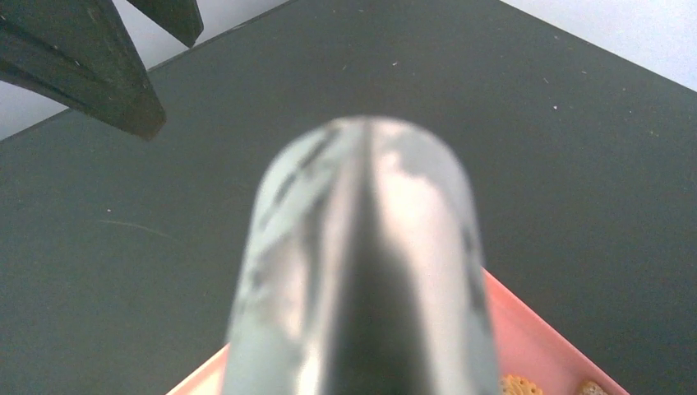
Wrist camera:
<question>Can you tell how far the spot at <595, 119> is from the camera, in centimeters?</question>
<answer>Roughly 34.3 cm</answer>
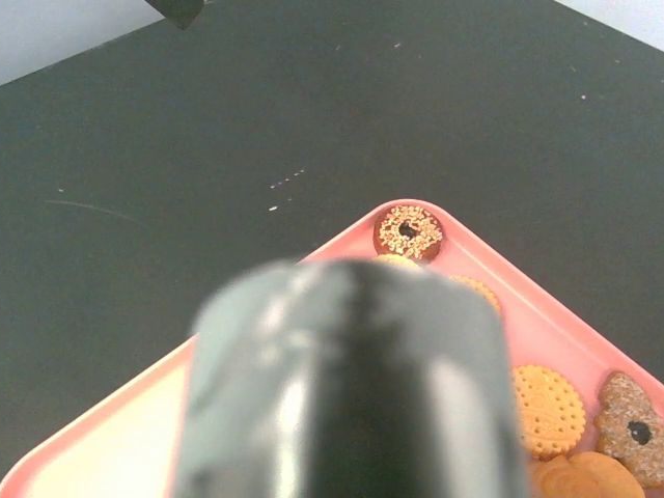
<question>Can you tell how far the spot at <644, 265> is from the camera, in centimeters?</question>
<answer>Roughly 29.8 cm</answer>
